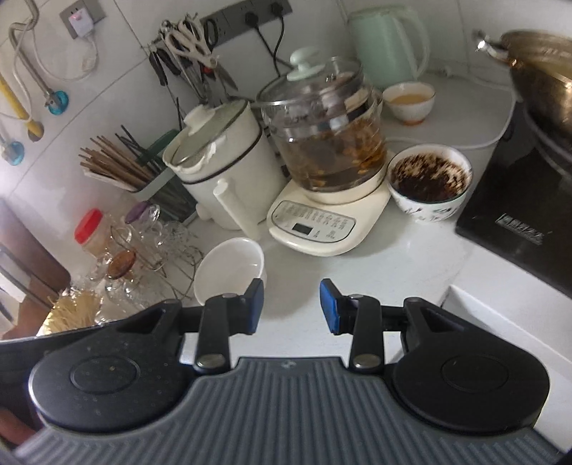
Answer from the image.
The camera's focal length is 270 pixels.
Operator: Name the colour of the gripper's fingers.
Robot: Black
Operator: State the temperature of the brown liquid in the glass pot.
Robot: The photo can't show how hot or cold the liquid is, so I can't tell.
Operator: Looking at this photo, what's the depth of the chopstick holder at x=168, y=194?
Robot: Roughly 20.2 in from the viewpoint.
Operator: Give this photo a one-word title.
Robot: Countertop
